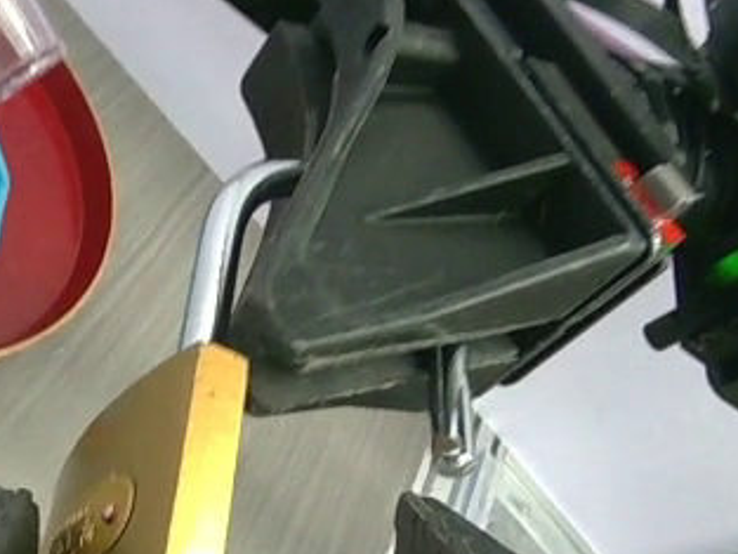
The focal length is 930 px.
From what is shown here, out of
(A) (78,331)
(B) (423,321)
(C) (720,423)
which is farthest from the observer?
(C) (720,423)

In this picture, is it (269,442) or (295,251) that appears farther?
(269,442)

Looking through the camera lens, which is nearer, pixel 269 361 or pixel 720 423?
pixel 269 361

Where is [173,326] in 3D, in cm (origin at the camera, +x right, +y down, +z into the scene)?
(-13.7, 3.4, 63.7)

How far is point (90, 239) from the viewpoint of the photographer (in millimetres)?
595

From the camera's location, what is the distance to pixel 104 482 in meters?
0.132

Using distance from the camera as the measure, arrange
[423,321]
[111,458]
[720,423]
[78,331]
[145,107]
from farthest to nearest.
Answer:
[720,423], [145,107], [78,331], [423,321], [111,458]

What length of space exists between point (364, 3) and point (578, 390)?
67.6 centimetres

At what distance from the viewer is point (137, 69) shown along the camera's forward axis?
2.424 ft

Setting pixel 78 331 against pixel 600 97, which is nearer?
pixel 600 97

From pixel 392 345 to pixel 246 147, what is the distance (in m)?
0.614

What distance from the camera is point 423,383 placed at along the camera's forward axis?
0.596ft

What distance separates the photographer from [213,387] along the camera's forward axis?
13.0cm

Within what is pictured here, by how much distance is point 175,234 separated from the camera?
26.72 inches

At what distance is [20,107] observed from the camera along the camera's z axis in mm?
611

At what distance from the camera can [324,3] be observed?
22.1 centimetres

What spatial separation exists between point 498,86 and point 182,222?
1.696 ft

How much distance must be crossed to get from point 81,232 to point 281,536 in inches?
9.79

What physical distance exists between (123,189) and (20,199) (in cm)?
9.5

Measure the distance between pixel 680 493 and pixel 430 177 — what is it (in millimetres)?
757

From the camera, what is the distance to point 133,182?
2.195ft

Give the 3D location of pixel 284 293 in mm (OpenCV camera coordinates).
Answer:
(-13, 3, 145)

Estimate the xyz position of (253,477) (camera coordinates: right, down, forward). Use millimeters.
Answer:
(-80, 139, 632)
